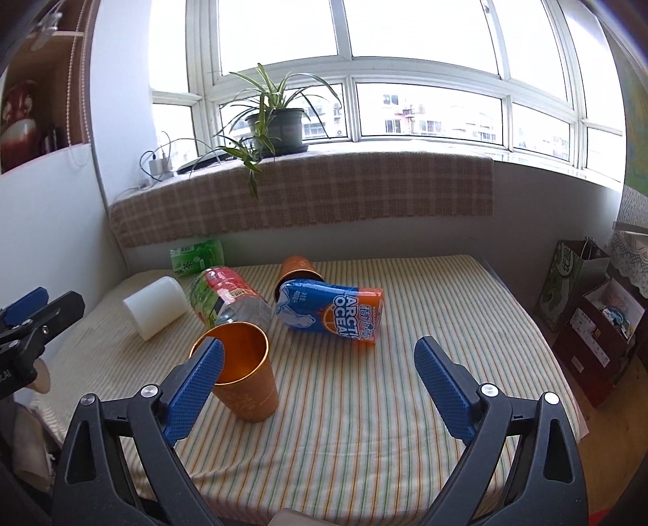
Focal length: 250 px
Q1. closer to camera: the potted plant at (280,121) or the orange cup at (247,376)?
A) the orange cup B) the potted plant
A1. A

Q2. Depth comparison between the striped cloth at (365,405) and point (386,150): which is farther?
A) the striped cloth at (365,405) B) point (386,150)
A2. B

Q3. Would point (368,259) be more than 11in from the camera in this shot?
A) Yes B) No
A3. A

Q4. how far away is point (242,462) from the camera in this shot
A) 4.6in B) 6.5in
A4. B

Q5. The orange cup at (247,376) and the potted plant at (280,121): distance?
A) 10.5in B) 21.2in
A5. B

